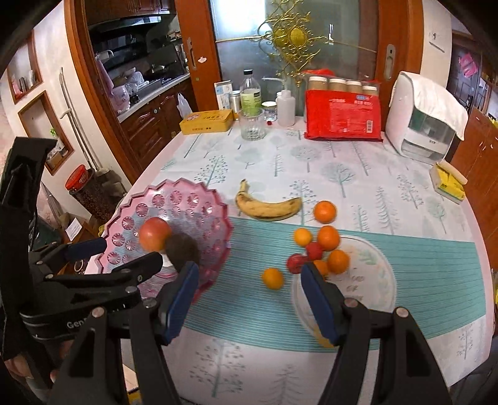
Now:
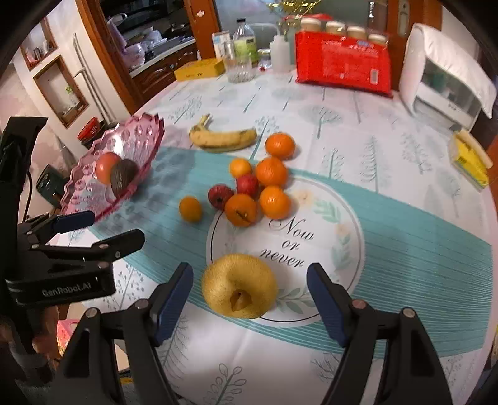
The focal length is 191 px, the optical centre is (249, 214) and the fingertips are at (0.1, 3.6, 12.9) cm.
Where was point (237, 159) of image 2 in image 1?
[299, 229]
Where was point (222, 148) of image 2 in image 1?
[276, 217]
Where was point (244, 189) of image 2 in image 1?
[315, 255]
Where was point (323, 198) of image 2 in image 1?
[362, 249]
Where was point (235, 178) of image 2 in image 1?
[304, 247]
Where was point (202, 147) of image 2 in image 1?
[257, 217]
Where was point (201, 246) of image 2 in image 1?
[289, 306]
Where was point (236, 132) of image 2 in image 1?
[286, 202]
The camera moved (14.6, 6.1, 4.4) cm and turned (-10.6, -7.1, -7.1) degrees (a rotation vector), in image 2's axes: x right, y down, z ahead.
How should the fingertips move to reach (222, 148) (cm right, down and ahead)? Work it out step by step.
Same point in image 1: (276, 217)
Lens distortion: small
Without the rotation = (276, 217) rotated by (10.6, 7.1, 7.1) degrees = (303, 186)
Parallax in x = 303 − 222 = 81 px
Pixels from centre = 303 − 249 = 54 px
Depth = (focal length × move right − pixels from centre × move ahead) ÷ parallax = (191 × 14.6 − 54 × 4.4) ÷ 81 = (2788.6 − 237.6) ÷ 81 = 2551 ÷ 81 = 31.5 cm
Right of the camera ≈ -4.8 cm
Down from the camera ≈ -11.5 cm
From the fingertips = (right, down, depth) − fingertips = (-4.8, -11.5, 31.5) − (0.1, 3.6, 12.9) = (-4.9, -15.1, 18.6) cm
Is that point where the fingertips would close? no
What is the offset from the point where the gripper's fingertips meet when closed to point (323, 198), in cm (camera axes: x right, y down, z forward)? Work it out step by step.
Same point in image 1: (362, 249)
Lens distortion: too large to triangulate
Depth by eye ≈ 25.3 cm
Right of the camera ≈ 10.3 cm
Down from the camera ≈ -2.2 cm
From the fingertips = (right, down, depth) − fingertips = (10.3, -2.2, 25.3) − (0.1, 3.6, 12.9) = (10.2, -5.8, 12.4) cm
Is that point where the fingertips would close? no
